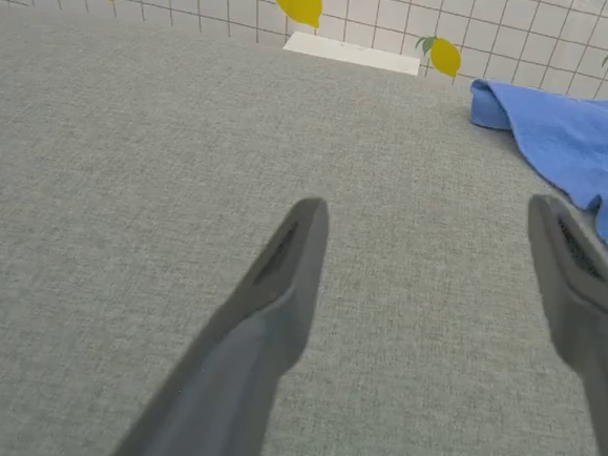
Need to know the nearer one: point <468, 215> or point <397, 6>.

point <468, 215>

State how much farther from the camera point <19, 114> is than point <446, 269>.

7.1 centimeters

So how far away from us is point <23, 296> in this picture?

19.8 centimeters

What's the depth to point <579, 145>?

27.2 centimeters

